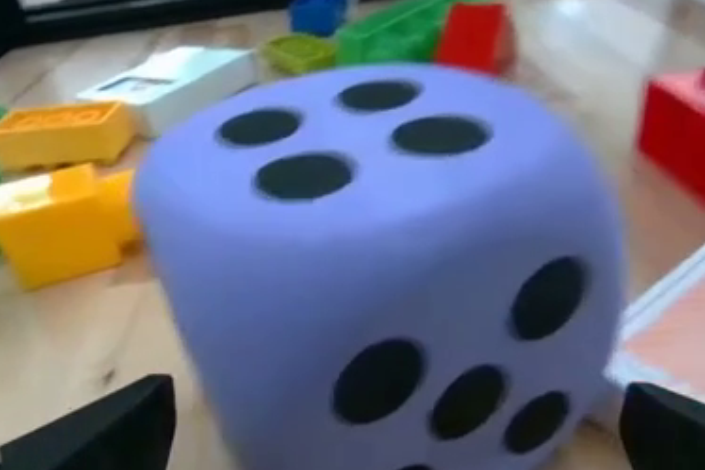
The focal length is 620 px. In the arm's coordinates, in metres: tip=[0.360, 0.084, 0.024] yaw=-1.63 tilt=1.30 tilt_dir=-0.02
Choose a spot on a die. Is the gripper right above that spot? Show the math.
Die: at (374, 204)
Going straight down, the gripper lands at: (404, 403)
Error right in the image ≈ -0.001 m
Error up in the image ≈ 0.001 m
Image right, in the arm's axes = (cos(yaw), sin(yaw)) = (cos(-1.63), sin(-1.63)) = (-0.059, -0.998)
Image up, in the arm's axes = (-sin(yaw), cos(yaw)) = (0.998, -0.059)
Move = error right · image right + error up · image up = -0.001 · (-0.059, -0.998) + 0.001 · (0.998, -0.059) = (0.001, 0.001) m
New position = tip + move = (0.360, 0.084) + (0.001, 0.001) = (0.361, 0.085) m
Distance to move = √(0.001² + 0.001²) = 0.001 m
Lined up (within 0.02 m)? 0.001 < 0.02, so yes
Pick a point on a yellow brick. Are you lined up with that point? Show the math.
Yellow brick: at (61, 246)
Going straight down, the gripper lands at: (404, 403)
Error right in the image ≈ -0.119 m
Error up in the image ≈ 0.115 m
Image right, in the arm's axes = (cos(yaw), sin(yaw)) = (cos(-1.63), sin(-1.63)) = (-0.059, -0.998)
Image up, in the arm's axes = (-sin(yaw), cos(yaw)) = (0.998, -0.059)
Move = error right · image right + error up · image up = -0.119 · (-0.059, -0.998) + 0.115 · (0.998, -0.059) = (0.122, 0.112) m
New position = tip + move = (0.360, 0.084) + (0.122, 0.112) = (0.482, 0.196) m
Distance to move = √(0.122² + 0.112²) = 0.166 m
Lined up (within 0.02 m)? 0.166 ≥ 0.02, so no
